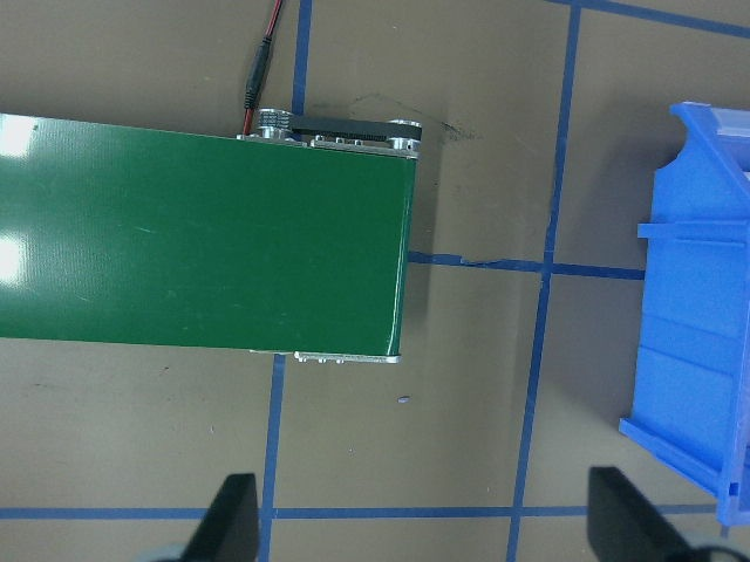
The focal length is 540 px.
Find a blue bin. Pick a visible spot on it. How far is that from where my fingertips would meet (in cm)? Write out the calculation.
Where the fingertips would meet: at (418, 481), depth ≈ 16.0 cm
Blue bin: at (691, 401), depth ≈ 45.2 cm
Ahead = object depth - fingertip depth = 45.2 - 16.0 = 29.2 cm
Right of the fingertips ≈ 24.9 cm
Down from the fingertips ≈ 4.3 cm
Distance = √(ahead² + right² + down²) = √(29.2² + 24.9² + 4.3²) = 38.6 cm
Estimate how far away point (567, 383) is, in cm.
51.7
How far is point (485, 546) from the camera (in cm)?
52.0
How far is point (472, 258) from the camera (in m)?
0.487
